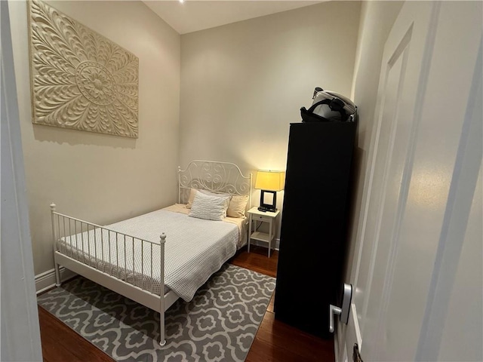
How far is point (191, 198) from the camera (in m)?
3.422
